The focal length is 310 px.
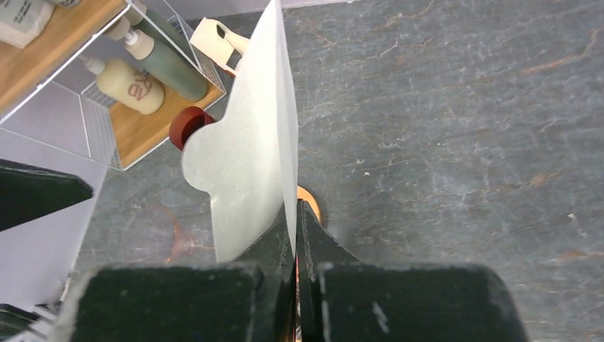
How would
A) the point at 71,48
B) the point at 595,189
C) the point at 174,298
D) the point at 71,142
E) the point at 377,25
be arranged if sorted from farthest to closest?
the point at 71,142 > the point at 377,25 > the point at 71,48 > the point at 595,189 > the point at 174,298

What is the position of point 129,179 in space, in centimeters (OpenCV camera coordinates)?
(-38.3, 1.8, 68.2)

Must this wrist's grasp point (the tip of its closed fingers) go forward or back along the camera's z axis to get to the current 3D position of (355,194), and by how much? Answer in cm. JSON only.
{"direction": "forward", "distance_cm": 34.4}

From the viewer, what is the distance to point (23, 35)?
1.589 ft

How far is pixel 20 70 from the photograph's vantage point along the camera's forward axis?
0.49 meters

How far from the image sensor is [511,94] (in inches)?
17.89

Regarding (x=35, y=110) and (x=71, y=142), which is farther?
(x=71, y=142)

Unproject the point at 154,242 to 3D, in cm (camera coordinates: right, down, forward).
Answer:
(-29.0, 14.1, 60.7)

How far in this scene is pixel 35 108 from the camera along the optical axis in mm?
630

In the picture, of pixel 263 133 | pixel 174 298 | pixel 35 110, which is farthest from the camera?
pixel 35 110

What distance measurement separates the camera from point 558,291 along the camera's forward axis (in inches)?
14.61

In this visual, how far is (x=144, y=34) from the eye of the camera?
530 millimetres

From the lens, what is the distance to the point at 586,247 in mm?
374

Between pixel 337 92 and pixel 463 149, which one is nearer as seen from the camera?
pixel 463 149

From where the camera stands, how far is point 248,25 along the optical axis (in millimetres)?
688

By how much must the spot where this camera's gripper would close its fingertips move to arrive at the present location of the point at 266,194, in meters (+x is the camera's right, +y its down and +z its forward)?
(-0.010, -0.010, -0.040)

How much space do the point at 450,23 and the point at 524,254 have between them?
1.264 ft

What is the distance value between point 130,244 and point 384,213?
510 millimetres

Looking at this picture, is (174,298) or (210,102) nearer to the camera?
(174,298)

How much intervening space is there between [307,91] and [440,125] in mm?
244

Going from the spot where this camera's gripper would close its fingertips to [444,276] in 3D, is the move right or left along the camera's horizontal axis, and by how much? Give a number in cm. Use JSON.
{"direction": "right", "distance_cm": 1.8}

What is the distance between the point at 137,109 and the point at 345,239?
1.742ft

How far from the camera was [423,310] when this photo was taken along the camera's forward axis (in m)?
0.03

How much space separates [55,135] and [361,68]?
0.67 metres

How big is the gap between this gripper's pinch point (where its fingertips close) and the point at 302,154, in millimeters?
401

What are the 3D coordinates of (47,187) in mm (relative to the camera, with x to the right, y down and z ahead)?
(-122, 7, 146)

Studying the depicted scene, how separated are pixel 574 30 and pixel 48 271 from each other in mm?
1094
